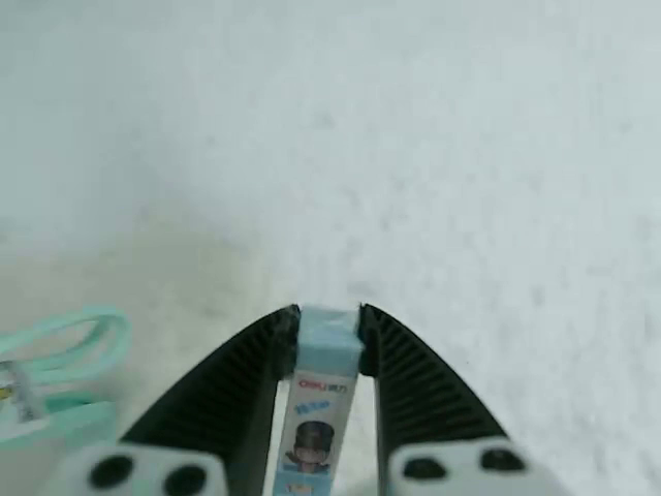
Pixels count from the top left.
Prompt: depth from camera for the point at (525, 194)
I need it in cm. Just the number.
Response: 26.8

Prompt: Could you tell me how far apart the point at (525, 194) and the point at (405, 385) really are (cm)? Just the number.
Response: 20.1

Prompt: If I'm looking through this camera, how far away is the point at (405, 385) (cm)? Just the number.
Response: 10.2

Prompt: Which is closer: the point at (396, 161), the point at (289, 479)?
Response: point at (289, 479)

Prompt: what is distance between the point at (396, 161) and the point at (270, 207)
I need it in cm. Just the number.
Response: 8.2

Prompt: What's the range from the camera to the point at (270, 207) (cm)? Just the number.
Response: 29.2

